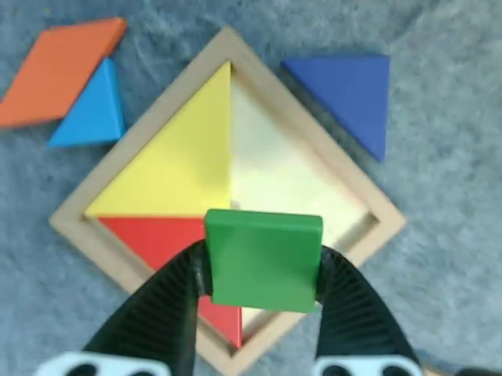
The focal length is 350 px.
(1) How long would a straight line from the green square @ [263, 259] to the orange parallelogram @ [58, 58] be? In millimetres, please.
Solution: about 124 mm
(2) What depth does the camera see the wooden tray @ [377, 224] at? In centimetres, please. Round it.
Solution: about 17 cm
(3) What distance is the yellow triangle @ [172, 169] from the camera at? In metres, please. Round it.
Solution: about 0.16 m
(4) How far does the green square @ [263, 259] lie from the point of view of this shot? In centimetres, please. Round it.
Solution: about 11 cm
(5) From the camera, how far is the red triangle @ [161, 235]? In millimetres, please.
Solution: about 166 mm
